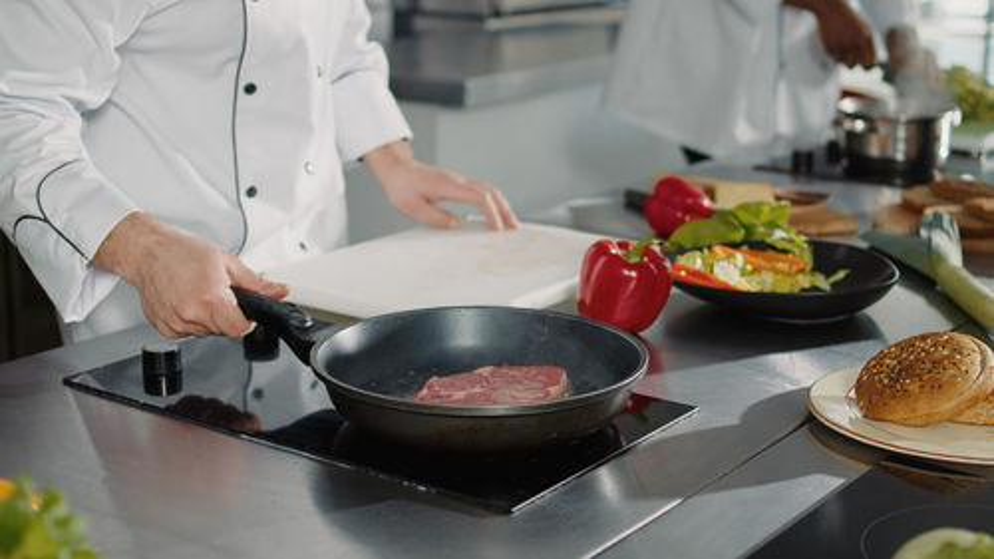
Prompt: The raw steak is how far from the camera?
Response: 1.73 m

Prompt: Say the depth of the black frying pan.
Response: 1.84 m

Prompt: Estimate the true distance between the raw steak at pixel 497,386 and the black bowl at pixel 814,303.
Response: 0.44 m

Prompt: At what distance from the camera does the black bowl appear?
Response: 2.02 m

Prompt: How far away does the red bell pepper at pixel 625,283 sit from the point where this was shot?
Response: 2.00 m

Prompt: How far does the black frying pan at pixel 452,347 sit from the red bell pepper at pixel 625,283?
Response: 0.24 m

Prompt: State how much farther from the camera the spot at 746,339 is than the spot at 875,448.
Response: 0.31 m

